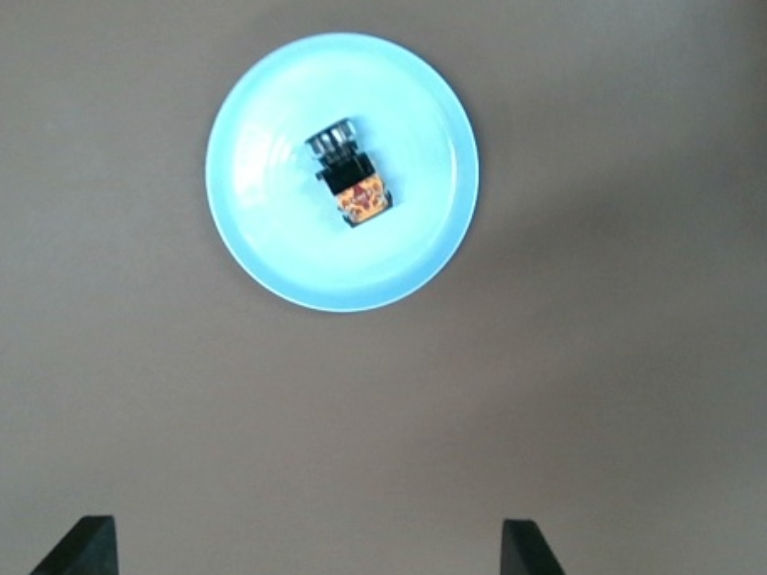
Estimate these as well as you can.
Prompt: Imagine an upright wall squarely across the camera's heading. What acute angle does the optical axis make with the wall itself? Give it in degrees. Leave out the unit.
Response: 11

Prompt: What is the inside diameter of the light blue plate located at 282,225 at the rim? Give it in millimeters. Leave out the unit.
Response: 173

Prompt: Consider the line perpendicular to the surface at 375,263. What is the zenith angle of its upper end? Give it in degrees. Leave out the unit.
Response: 5

